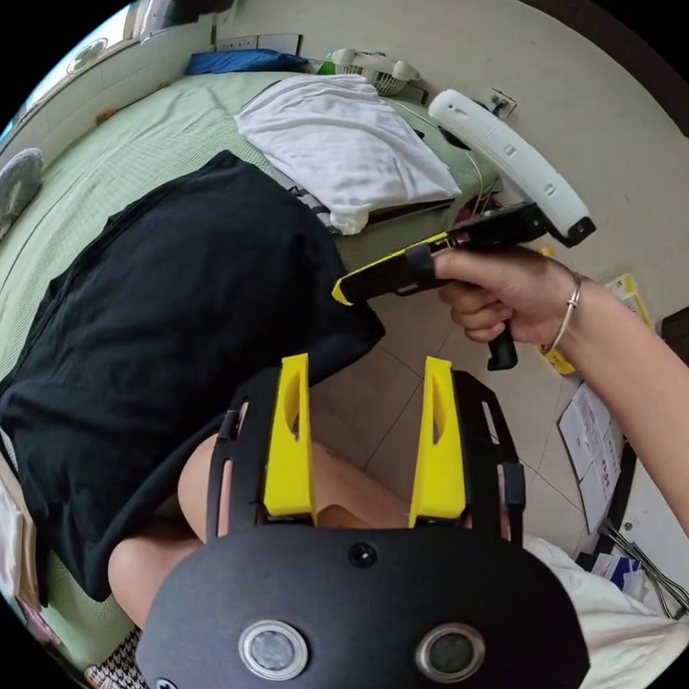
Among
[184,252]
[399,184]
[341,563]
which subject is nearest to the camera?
[341,563]

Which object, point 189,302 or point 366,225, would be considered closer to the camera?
point 189,302

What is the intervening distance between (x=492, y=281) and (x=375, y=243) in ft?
0.962

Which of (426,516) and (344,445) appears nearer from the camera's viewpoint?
(426,516)

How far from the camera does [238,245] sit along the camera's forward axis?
1.001ft

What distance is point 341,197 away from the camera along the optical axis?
0.332 metres

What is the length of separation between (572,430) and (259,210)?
5.984 ft

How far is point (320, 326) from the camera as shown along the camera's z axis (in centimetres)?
32.7

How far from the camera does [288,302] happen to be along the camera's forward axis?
0.314m

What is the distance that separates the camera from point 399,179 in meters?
0.376

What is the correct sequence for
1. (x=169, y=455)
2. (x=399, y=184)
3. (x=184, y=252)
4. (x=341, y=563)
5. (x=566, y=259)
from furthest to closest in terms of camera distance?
(x=566, y=259), (x=399, y=184), (x=184, y=252), (x=169, y=455), (x=341, y=563)

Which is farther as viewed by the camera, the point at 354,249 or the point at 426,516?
the point at 354,249

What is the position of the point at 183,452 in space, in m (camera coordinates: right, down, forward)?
(-0.194, 0.120, 0.231)

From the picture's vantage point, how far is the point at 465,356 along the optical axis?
103.6cm

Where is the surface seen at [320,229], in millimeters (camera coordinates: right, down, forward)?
(-37, -170, 337)

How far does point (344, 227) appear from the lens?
34.8 centimetres

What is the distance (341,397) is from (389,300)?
1.564 feet

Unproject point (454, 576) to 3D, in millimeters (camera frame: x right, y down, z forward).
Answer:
(24, 52, 34)

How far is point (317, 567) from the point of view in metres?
0.039

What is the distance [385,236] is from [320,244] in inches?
5.54

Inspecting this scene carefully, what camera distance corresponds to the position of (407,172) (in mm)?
393

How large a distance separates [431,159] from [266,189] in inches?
13.74

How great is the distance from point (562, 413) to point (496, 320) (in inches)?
60.99
